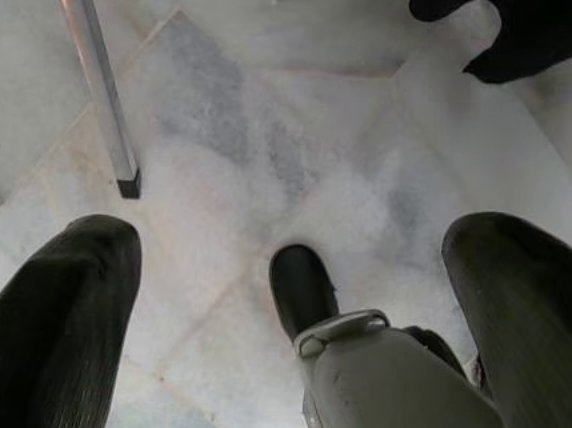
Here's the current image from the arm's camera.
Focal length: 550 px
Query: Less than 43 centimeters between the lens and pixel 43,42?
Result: no
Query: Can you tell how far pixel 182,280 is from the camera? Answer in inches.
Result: Pixel 182,280 sits about 25.0 inches away.
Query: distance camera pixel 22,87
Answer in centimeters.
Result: It's 61.7 centimeters away.
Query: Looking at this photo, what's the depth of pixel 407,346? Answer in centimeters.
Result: The depth is 29.5 centimeters.
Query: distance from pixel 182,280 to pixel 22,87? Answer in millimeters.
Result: roughly 296 millimeters
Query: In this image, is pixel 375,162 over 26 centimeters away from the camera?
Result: yes
